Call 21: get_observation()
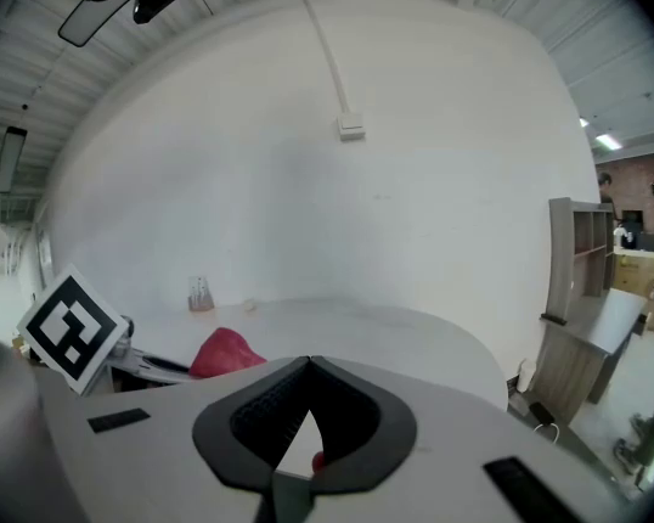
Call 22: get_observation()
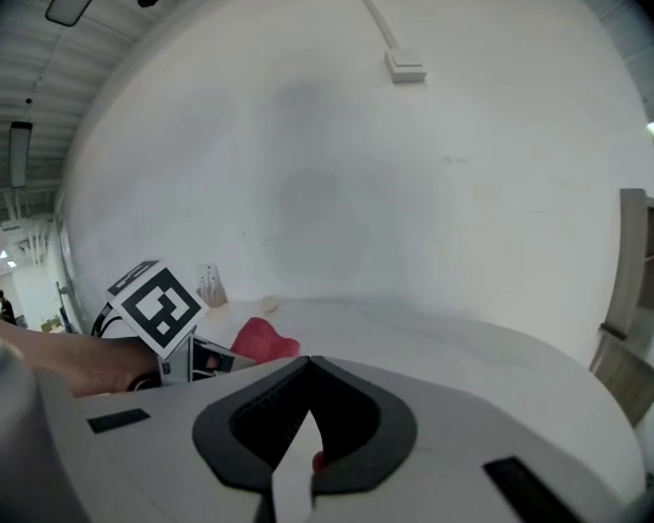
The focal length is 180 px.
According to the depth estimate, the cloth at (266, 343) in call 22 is 10.0 in from the camera.
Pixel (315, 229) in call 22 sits 18.0 in from the camera.
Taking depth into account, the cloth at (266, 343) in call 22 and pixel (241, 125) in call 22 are 22.3 in apart.
